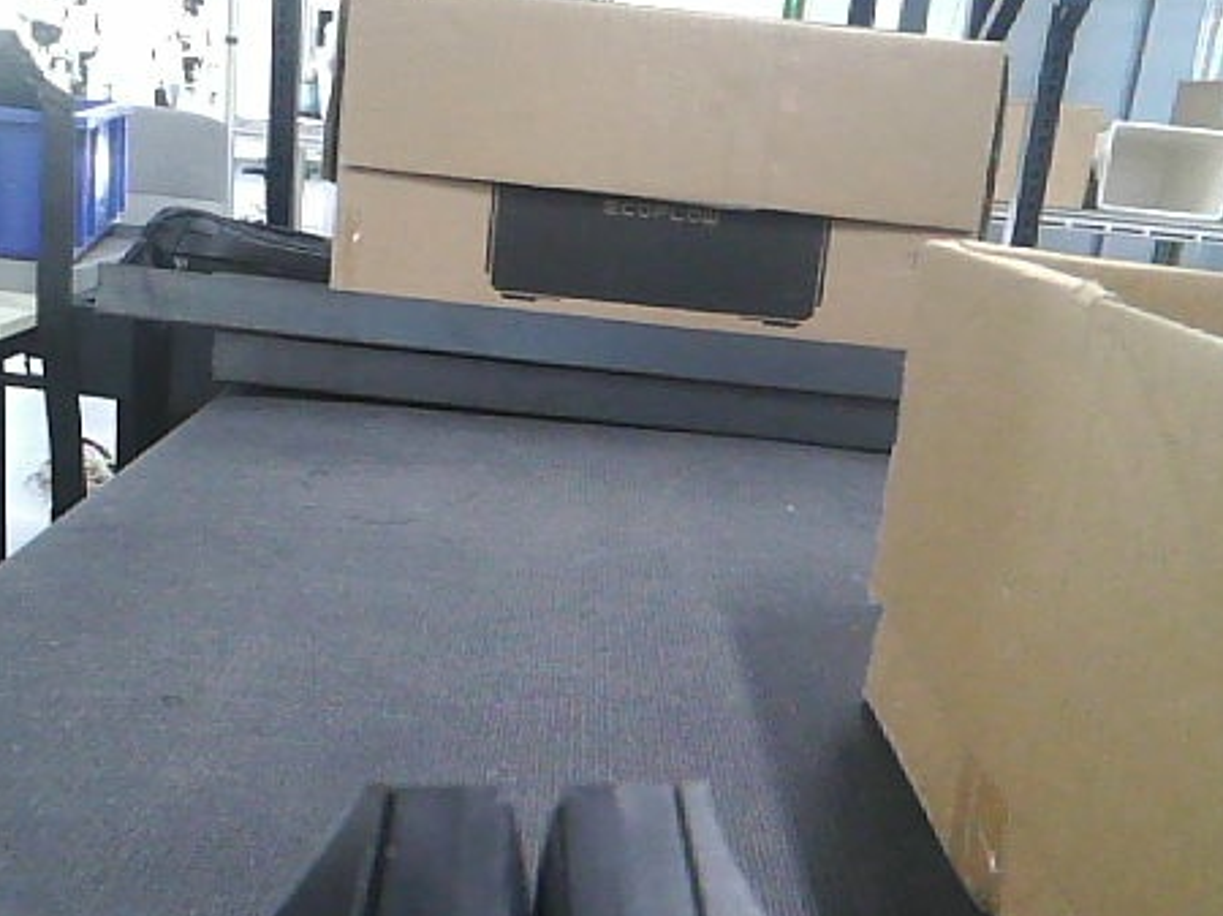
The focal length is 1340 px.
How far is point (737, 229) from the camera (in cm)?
103.4
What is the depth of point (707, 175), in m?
1.02
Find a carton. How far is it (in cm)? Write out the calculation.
Pixel: (547, 153)
Opposite edges: (338, 134), (987, 199)
Size in pixels = √((987 - 338)² + (199 - 134)²) = 652 px
True size ≈ 49.8 cm
Distance from the camera = focal length × true size / size in pixels = 1340 × 49.8 / 652 = 102.3 cm
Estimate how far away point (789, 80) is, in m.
1.01
